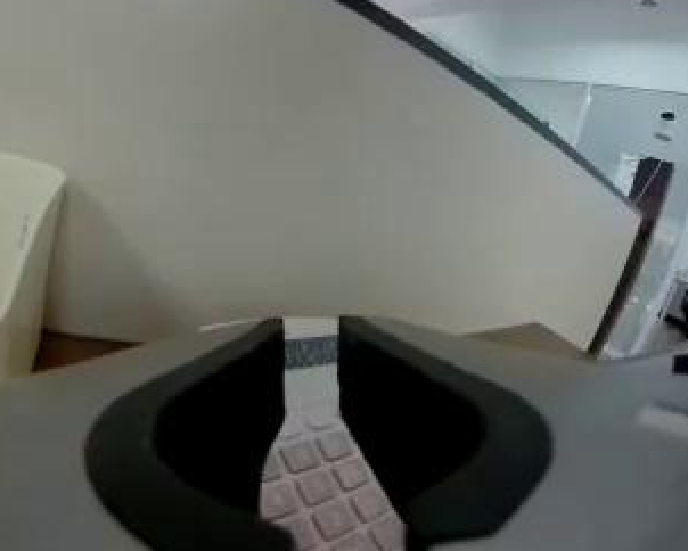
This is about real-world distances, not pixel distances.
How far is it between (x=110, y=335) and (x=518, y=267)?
44.7 cm

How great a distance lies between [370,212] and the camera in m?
0.262

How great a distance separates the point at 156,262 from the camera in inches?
7.87

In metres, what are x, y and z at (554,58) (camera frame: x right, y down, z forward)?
(2.405, -2.189, 2.949)

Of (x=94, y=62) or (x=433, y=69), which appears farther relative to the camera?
(x=433, y=69)

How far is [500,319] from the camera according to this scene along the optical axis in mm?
484

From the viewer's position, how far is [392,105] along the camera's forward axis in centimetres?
22.2

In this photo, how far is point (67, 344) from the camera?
0.187 metres

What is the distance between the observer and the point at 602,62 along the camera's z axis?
8.616 feet

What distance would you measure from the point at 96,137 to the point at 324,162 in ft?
0.460

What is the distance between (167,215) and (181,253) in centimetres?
2.8

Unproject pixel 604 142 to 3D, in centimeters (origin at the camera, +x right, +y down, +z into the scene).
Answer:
(277.5, -118.3, 298.0)

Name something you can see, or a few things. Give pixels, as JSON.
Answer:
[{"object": "calculator", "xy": [329, 502]}]

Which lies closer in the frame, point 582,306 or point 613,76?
point 582,306

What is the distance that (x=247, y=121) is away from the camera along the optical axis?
7.07 inches

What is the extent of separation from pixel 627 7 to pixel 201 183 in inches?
151.81

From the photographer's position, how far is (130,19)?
0.119 meters

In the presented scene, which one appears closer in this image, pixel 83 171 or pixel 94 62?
pixel 94 62
